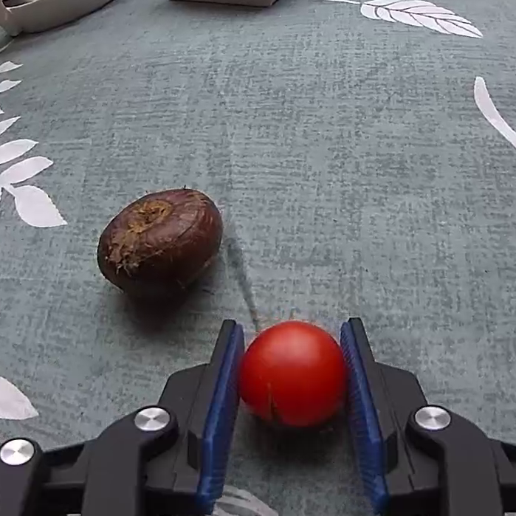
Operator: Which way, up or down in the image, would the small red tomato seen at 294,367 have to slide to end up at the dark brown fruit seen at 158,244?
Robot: up
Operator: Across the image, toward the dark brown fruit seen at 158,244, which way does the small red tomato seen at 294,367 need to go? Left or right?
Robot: left
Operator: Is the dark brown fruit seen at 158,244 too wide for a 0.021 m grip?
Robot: yes
